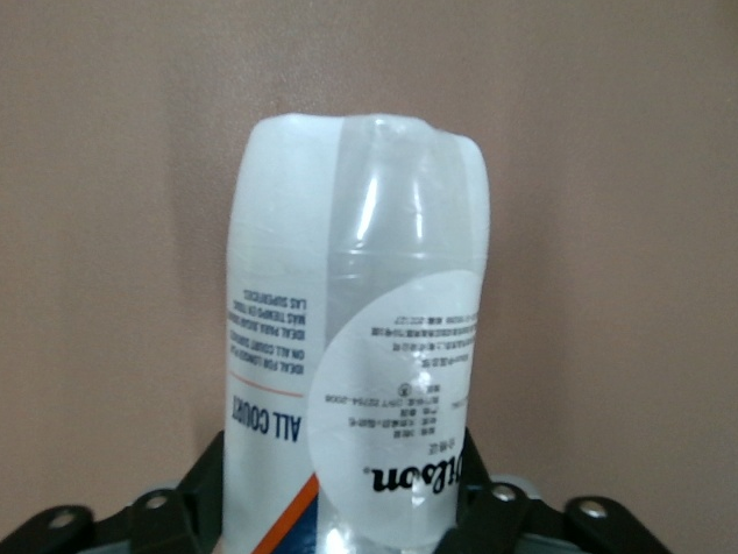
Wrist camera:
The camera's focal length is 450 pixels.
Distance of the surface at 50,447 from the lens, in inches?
6.8
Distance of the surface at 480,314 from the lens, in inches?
6.8
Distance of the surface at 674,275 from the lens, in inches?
6.8
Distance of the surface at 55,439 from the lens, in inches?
6.8
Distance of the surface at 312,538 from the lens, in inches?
4.0
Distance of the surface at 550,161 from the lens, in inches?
6.6
